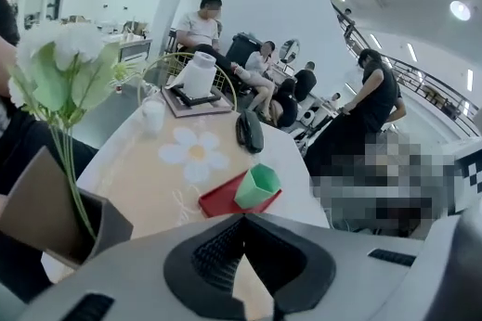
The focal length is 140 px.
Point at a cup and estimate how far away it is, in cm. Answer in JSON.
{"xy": [260, 191], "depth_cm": 24.3}
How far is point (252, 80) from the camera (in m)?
1.893
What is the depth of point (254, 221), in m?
0.090
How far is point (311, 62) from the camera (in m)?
2.548
